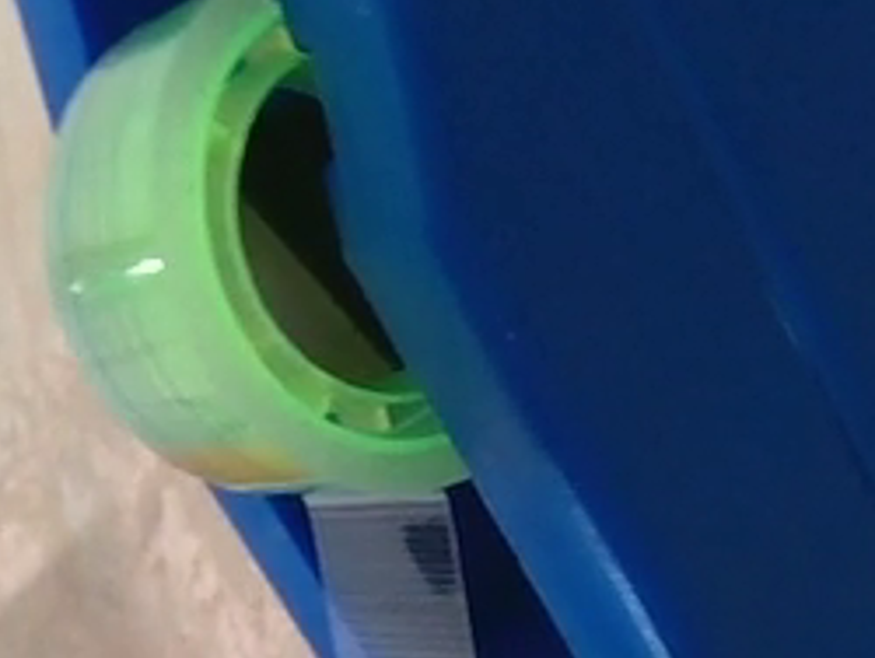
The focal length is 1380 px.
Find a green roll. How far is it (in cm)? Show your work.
Position in the image: (211, 309)
Edge pixels: (130, 41), (296, 487)
Size in pixels = √((296 - 130)² + (487 - 41)²) = 476 px
True size ≈ 3.5 cm
Depth = focal length · true size / size in pixels = 1380 · 3.5 / 476 = 10.1 cm
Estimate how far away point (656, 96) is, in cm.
9.8
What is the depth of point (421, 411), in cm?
10.3
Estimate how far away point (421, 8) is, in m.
0.089
